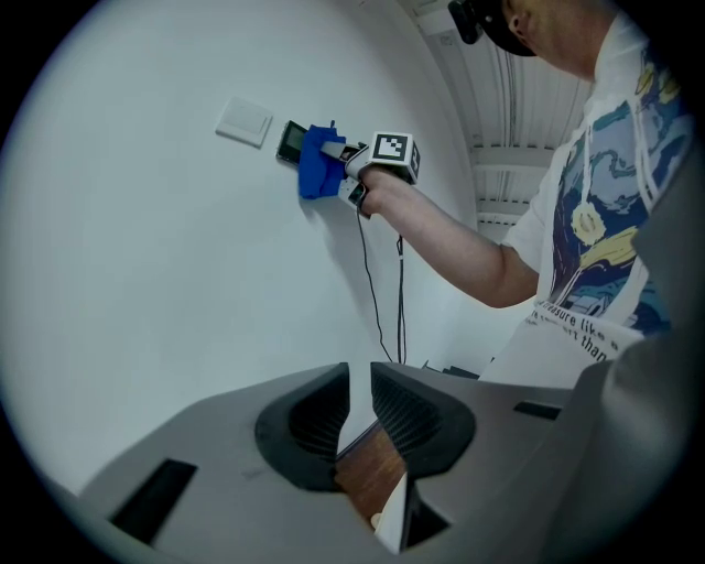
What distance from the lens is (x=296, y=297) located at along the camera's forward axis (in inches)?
13.93

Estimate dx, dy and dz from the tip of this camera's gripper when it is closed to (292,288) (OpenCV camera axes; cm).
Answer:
(-14.0, -3.8, 23.4)

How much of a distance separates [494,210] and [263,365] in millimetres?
4709

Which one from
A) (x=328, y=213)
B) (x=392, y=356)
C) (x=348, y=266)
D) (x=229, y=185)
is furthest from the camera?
(x=392, y=356)

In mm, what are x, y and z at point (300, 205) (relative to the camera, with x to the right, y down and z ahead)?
(-115, -163, 330)

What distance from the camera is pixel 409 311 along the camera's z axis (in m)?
0.781

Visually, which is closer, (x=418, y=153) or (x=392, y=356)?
(x=418, y=153)

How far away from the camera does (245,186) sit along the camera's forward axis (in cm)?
24.5

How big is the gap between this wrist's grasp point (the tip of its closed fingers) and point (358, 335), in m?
0.430

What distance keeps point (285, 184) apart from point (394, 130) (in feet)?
1.925

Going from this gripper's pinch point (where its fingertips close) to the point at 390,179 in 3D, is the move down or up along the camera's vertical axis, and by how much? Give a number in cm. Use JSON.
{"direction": "up", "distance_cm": 22.6}

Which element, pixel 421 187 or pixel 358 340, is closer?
pixel 358 340

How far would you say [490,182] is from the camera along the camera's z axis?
2360 mm

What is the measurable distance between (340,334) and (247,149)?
1.612 ft

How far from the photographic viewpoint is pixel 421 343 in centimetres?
101.0

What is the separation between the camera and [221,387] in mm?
247

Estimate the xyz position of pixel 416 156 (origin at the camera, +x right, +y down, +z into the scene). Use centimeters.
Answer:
(11.3, -22.2, 24.6)

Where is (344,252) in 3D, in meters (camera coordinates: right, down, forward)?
(-0.025, -0.075, 0.435)

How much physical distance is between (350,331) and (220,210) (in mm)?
438

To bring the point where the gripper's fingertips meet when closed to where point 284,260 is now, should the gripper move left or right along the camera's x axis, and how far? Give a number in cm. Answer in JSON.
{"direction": "left", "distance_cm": 14.9}

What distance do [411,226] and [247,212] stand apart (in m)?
0.289

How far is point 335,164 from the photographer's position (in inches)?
12.08

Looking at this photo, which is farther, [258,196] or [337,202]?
[337,202]

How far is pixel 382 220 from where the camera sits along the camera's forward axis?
53.5 cm

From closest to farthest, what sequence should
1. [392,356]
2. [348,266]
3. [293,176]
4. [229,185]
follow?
[229,185] < [293,176] < [348,266] < [392,356]

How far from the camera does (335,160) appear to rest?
0.996 feet

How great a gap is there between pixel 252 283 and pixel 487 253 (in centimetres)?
42.0
